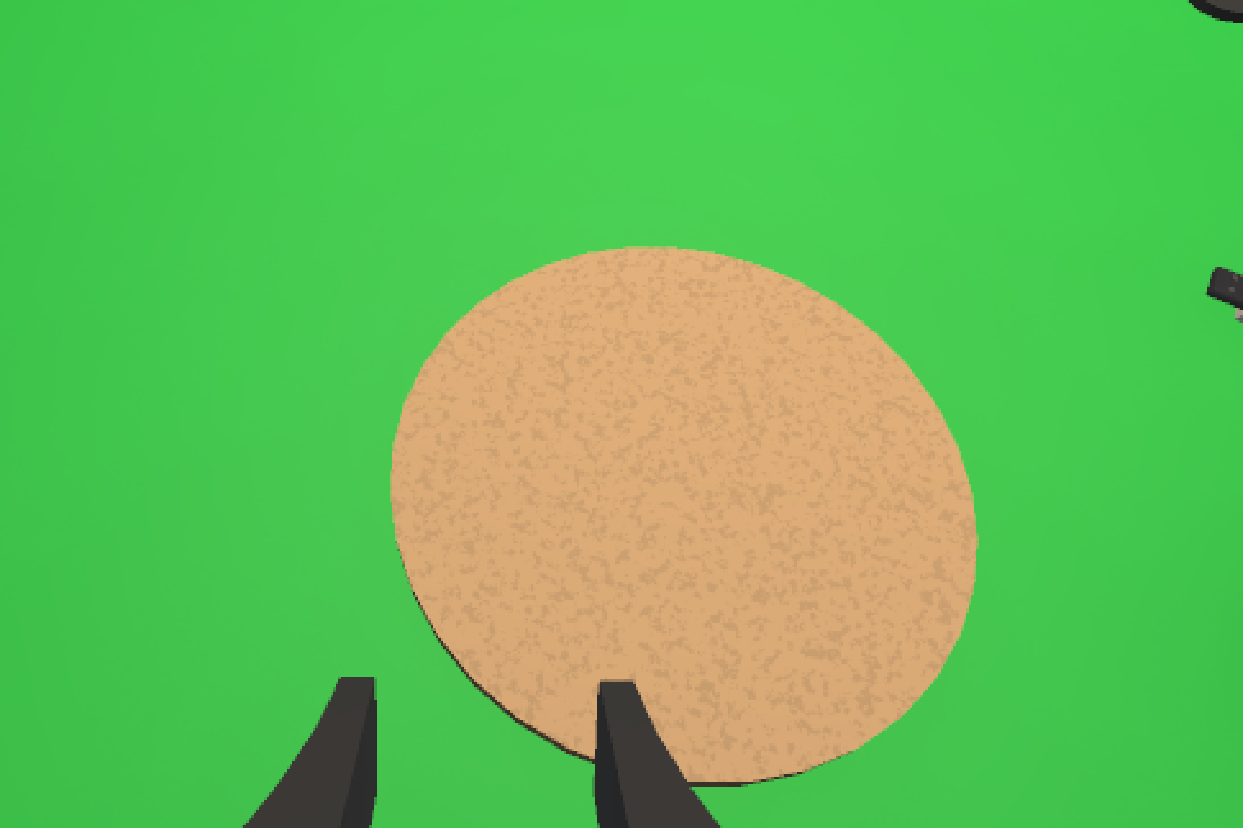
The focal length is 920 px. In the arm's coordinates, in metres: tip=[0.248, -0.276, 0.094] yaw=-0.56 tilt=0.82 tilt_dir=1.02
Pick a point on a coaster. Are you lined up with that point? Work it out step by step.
Coaster: pixel (685, 511)
Where the gripper would land if it went straight down: (486, 769)
Error right in the image ≈ 0.034 m
Error up in the image ≈ 0.041 m
Image right, in the arm's axes = (cos(yaw), sin(yaw)) = (cos(-0.56), sin(-0.56)) = (0.847, -0.531)
Image up, in the arm's axes = (-sin(yaw), cos(yaw)) = (0.531, 0.847)
Move = error right · image right + error up · image up = 0.034 · (0.847, -0.531) + 0.041 · (0.531, 0.847) = (0.051, 0.017) m
New position = tip + move = (0.248, -0.276) + (0.051, 0.017) = (0.299, -0.259) m
Length of the move = √(0.051² + 0.017²) = 0.054 m
Lined up (within 0.02 m)? 0.054 ≥ 0.02, so no
